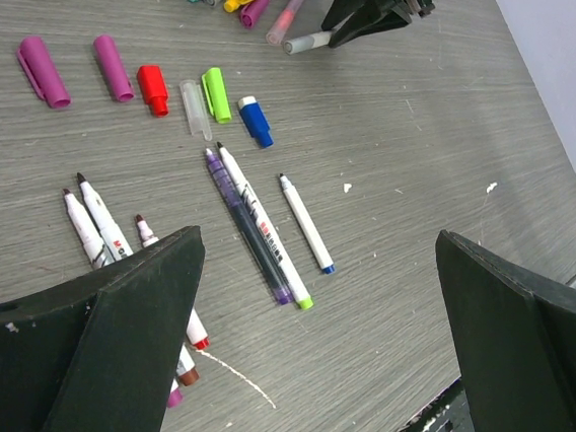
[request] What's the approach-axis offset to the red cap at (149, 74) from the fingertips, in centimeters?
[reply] 14.4 centimeters
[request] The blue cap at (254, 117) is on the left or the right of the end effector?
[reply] left
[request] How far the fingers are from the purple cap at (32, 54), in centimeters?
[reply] 20.7 centimeters
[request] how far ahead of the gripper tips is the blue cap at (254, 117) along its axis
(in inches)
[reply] 6.0 inches
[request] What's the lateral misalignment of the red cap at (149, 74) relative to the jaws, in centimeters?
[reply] left: 11.5 centimeters
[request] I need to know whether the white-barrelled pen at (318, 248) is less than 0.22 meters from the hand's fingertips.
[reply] yes
